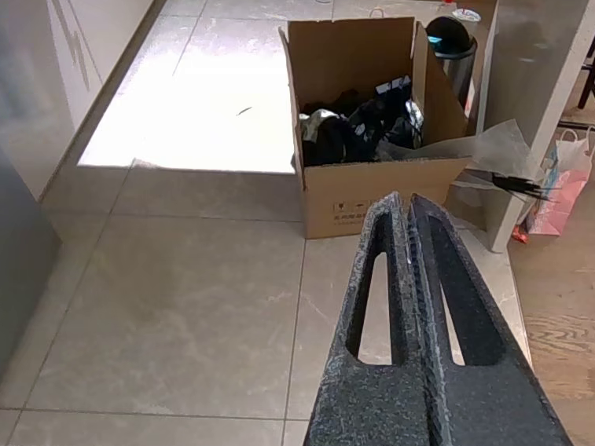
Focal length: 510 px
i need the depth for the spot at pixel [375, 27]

Depth: 5.0ft.

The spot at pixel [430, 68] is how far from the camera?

Estimated at 4.7ft.

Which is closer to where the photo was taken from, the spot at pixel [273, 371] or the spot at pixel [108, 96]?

That would be the spot at pixel [273, 371].

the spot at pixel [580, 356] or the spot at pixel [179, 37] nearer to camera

The spot at pixel [580, 356] is closer to the camera.

